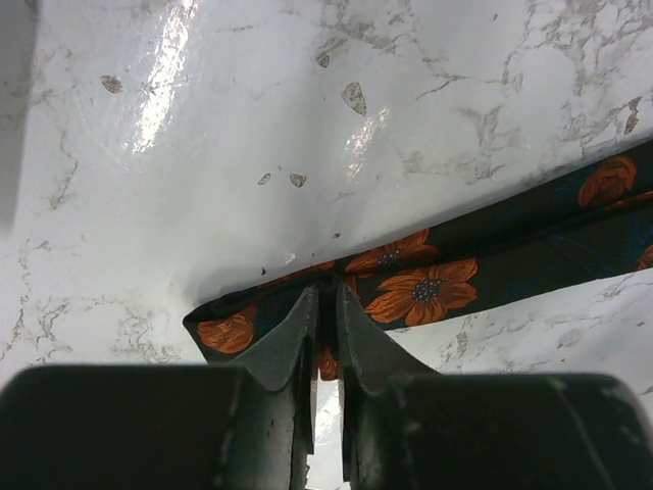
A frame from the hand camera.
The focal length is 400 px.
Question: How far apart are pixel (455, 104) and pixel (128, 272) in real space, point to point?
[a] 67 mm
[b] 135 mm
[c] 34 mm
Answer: b

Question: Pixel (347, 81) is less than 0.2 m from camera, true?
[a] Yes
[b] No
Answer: a

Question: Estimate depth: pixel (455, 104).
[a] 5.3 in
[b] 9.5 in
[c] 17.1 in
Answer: a

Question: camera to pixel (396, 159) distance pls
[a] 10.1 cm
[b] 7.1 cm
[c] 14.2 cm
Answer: c

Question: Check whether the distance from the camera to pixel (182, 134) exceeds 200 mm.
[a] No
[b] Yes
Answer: a

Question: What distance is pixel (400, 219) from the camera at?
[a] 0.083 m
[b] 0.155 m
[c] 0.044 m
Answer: b

